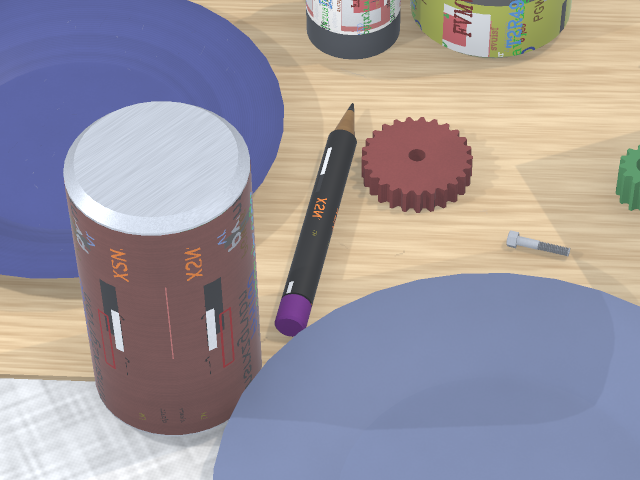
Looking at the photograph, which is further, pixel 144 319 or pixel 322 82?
pixel 322 82

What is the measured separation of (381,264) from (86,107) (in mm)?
160

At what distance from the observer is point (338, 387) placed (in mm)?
761

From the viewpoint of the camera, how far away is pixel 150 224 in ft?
2.200

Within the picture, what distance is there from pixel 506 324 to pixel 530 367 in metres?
0.021

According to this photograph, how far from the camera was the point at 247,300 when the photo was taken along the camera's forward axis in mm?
725

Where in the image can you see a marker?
(317, 228)

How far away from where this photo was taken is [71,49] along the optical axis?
90.3 cm

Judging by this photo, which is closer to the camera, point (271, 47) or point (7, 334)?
point (7, 334)

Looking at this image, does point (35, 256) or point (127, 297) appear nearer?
point (127, 297)

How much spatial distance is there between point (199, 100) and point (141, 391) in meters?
0.186

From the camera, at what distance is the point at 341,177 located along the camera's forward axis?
839 mm

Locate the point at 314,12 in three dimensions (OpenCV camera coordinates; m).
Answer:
(-0.003, -0.104, 0.897)

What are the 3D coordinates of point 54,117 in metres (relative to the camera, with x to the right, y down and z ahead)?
(-0.119, -0.055, 0.877)

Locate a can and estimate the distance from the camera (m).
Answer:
[166,264], 0.682 m

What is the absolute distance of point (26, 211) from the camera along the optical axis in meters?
0.837

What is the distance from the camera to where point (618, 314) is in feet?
2.559

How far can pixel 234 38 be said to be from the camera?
0.892 meters

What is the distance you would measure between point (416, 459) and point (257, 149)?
6.69 inches
